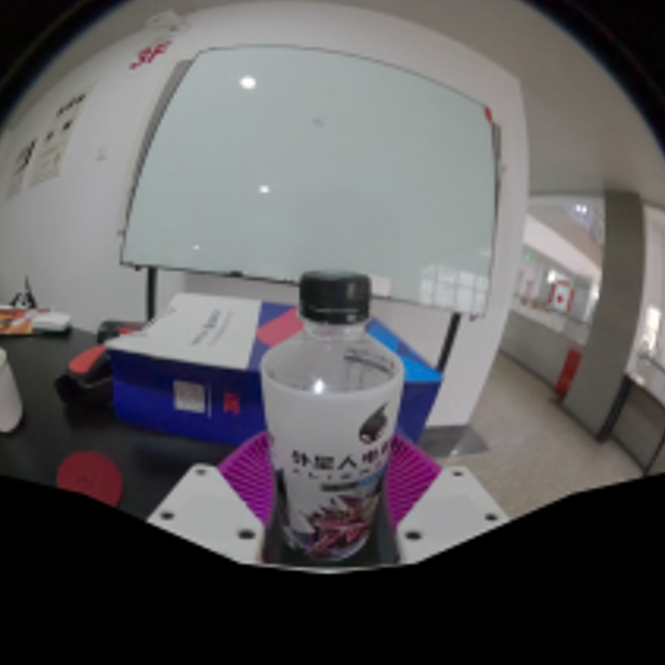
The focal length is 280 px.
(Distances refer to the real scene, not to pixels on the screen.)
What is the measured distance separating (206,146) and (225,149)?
0.067m

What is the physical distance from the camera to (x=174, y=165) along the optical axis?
2.011 ft

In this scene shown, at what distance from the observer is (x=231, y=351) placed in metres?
0.311

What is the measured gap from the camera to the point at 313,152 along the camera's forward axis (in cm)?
67.5

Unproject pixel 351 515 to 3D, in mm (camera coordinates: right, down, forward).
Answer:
(10, 91, 115)

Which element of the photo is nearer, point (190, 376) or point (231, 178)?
point (190, 376)

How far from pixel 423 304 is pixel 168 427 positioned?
2.529 ft

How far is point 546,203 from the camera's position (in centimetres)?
289.2

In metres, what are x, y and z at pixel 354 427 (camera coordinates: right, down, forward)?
(0.008, 0.034, 0.096)

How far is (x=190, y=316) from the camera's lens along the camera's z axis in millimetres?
417

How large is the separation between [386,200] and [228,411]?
713 millimetres

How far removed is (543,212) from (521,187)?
3.214 metres

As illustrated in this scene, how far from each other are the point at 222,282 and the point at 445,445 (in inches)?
63.89

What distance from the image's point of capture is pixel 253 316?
46.5 centimetres

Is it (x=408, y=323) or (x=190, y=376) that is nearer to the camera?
(x=190, y=376)

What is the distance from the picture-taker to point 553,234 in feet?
10.755

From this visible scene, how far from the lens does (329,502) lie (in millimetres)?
109

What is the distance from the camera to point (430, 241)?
2.588ft

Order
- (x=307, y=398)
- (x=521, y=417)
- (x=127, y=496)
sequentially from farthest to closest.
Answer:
(x=521, y=417) → (x=127, y=496) → (x=307, y=398)

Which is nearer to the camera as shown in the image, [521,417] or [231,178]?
[231,178]

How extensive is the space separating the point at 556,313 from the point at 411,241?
13.144 feet

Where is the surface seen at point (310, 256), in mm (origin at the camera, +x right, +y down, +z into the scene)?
(-61, -210, 745)

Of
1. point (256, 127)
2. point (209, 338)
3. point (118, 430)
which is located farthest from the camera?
point (256, 127)
